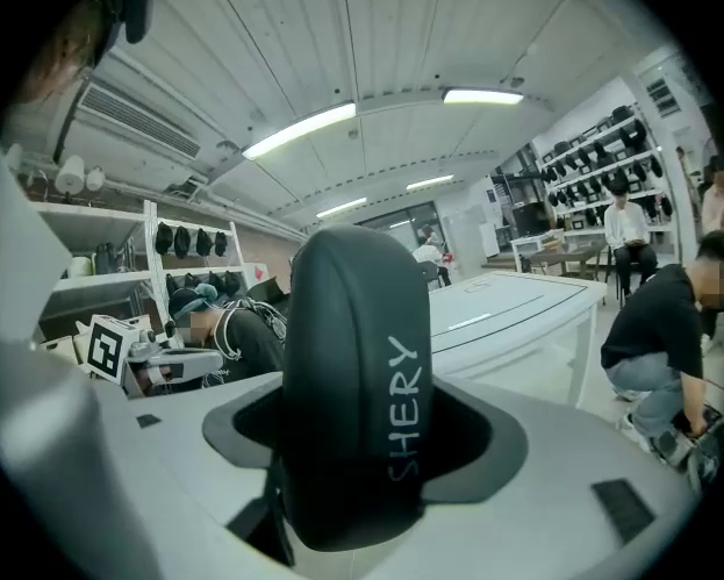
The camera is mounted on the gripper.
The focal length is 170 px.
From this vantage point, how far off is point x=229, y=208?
roughly 213 centimetres

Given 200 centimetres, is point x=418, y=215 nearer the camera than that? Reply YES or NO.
NO

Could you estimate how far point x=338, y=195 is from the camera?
roughly 351 centimetres

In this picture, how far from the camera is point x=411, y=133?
roughly 218 centimetres

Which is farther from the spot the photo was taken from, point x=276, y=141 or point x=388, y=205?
point x=388, y=205

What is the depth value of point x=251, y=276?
roughly 191 centimetres

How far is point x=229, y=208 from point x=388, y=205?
roughly 418 centimetres

